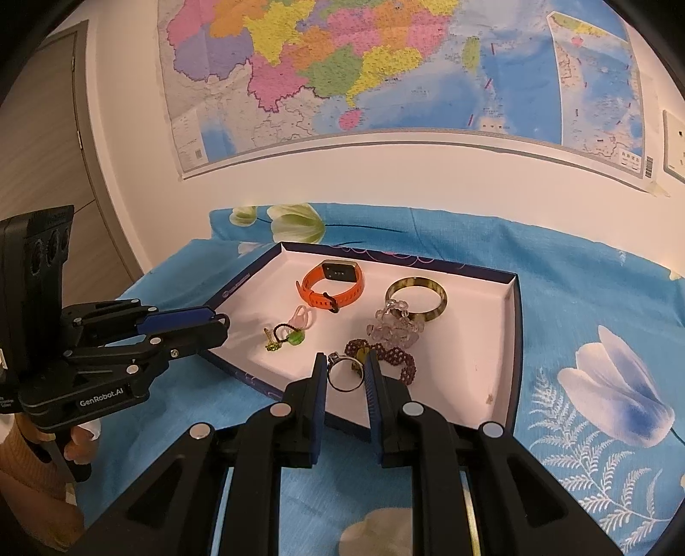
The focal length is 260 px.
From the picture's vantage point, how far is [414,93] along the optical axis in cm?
24.0

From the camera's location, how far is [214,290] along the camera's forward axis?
12.93 inches

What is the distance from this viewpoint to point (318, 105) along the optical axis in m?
0.30

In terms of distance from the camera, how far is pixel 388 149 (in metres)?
0.31

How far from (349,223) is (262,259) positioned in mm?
139

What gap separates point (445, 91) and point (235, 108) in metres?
0.36

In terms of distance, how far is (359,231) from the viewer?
37.5 cm

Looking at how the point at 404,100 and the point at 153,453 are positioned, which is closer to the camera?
the point at 153,453

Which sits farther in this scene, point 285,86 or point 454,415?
point 285,86

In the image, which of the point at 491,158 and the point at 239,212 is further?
the point at 239,212

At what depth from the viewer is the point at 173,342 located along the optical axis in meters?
0.13

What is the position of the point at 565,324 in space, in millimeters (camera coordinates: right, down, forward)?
(216, 28, 188)

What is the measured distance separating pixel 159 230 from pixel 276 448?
104.5 centimetres

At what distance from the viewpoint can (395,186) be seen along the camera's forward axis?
336 millimetres

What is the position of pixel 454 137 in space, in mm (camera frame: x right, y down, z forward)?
(134, -191, 255)

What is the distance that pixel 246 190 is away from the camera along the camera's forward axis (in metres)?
0.47

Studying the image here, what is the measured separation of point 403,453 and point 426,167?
1.070ft

